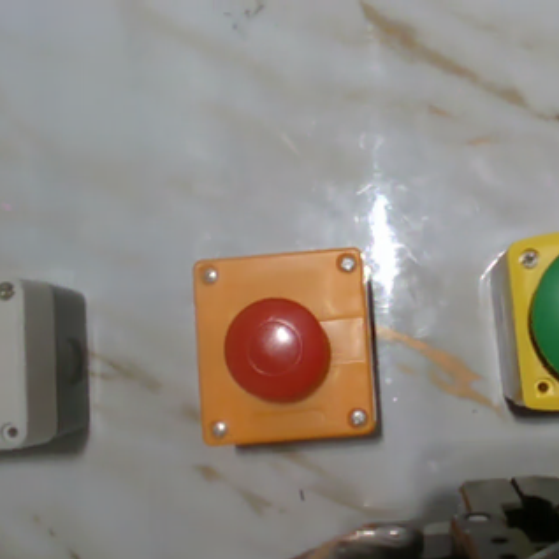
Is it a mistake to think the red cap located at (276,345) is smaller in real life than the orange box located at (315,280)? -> No.
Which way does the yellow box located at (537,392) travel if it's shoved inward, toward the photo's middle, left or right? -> Left.
